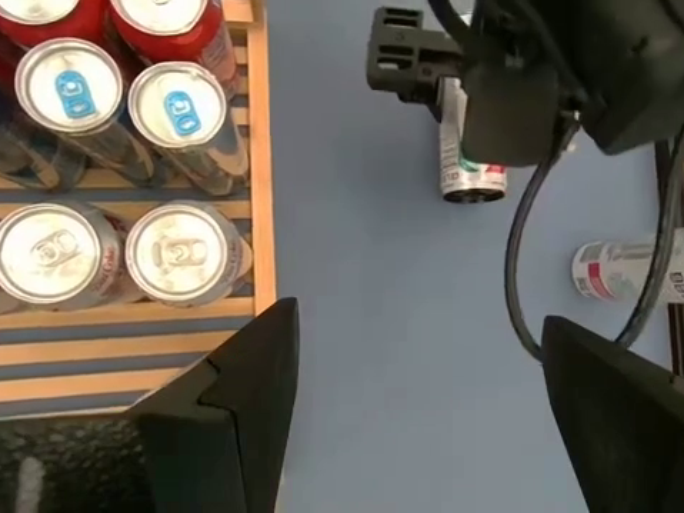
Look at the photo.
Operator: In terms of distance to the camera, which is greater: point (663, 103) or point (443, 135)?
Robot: Point (443, 135)
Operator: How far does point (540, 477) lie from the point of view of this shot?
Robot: 42.8 cm
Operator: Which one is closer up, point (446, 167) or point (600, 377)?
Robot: Point (600, 377)
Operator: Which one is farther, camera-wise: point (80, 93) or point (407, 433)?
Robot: Point (407, 433)
